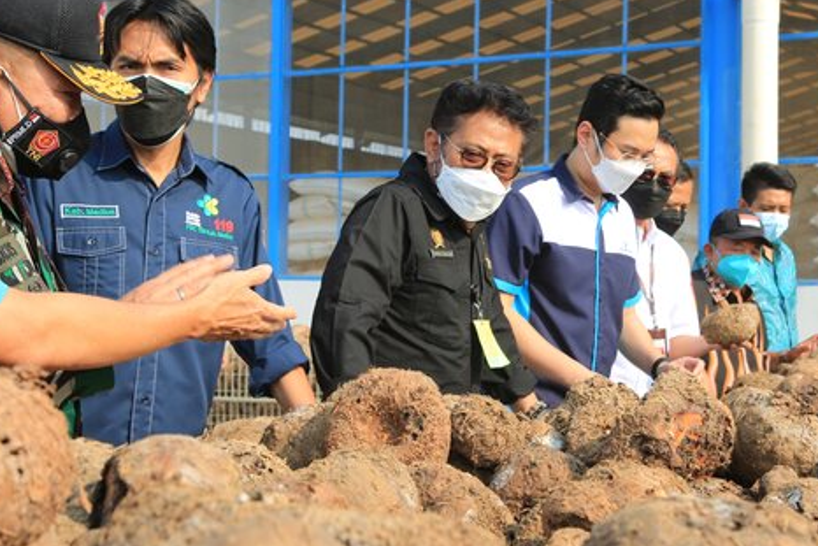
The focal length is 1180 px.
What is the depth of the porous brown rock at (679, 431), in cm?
260.0
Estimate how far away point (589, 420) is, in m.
2.88
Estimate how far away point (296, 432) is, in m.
2.62
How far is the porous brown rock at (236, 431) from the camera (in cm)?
291.4
